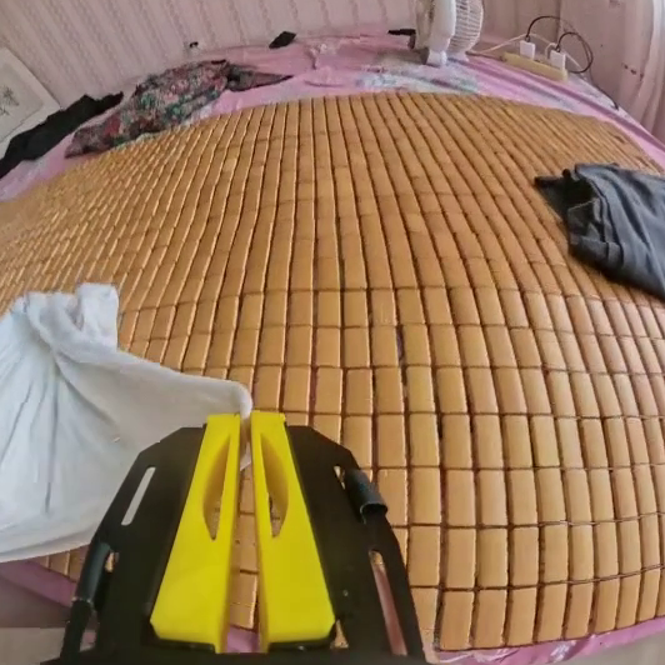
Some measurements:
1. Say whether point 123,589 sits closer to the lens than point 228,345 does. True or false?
True.
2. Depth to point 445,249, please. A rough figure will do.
I'd say 364 mm.
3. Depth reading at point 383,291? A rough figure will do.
I'd say 334 mm.
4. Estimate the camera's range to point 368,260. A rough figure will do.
Approximately 361 mm.
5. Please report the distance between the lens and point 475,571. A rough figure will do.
193 mm, roughly.
